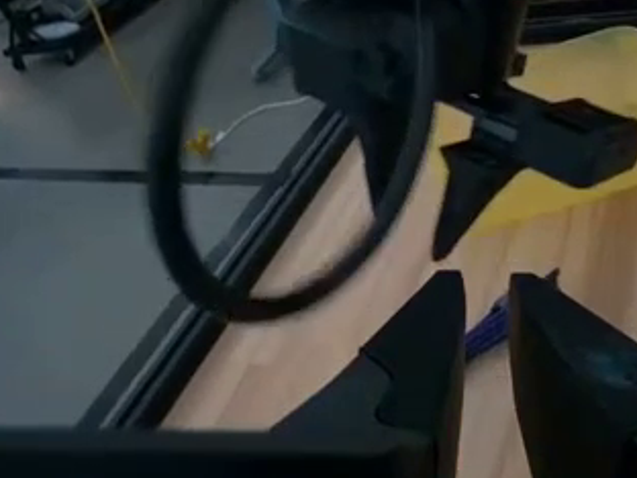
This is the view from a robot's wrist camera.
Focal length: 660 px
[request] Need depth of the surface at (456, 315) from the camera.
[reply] 8.7 centimetres
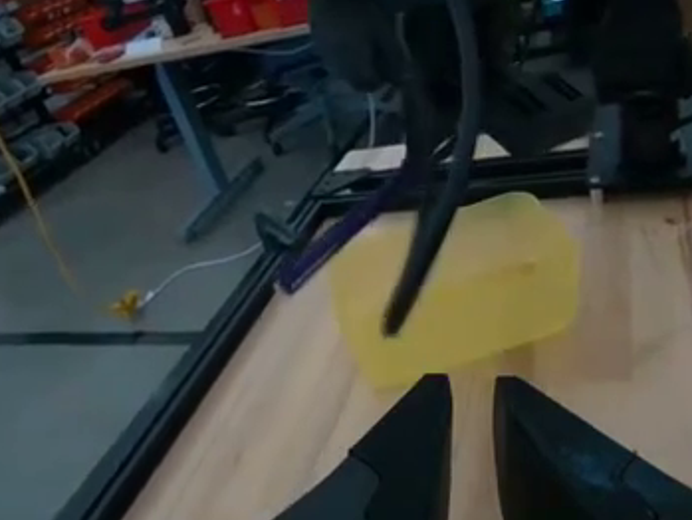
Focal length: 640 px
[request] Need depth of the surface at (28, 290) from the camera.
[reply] 290.6 centimetres
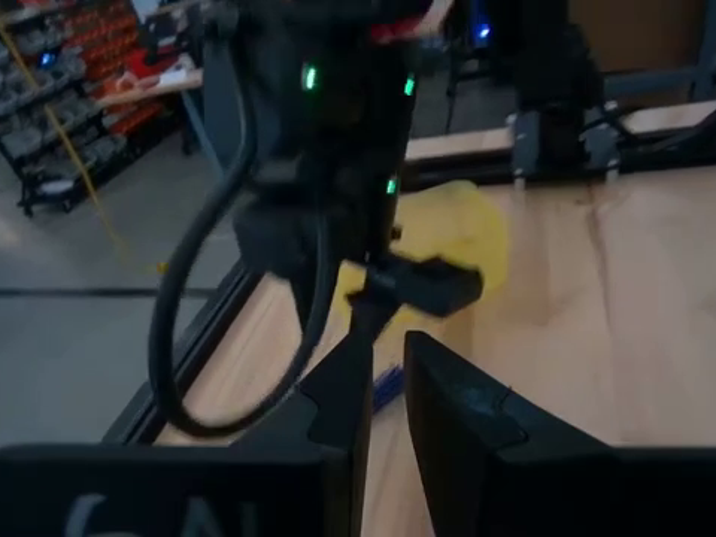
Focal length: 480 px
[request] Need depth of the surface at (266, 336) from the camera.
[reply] 52.1 centimetres
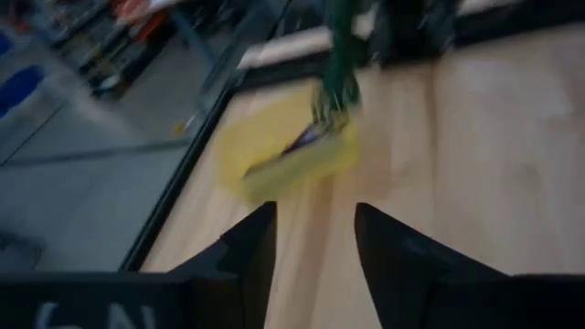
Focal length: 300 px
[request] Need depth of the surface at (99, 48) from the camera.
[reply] 339.1 centimetres
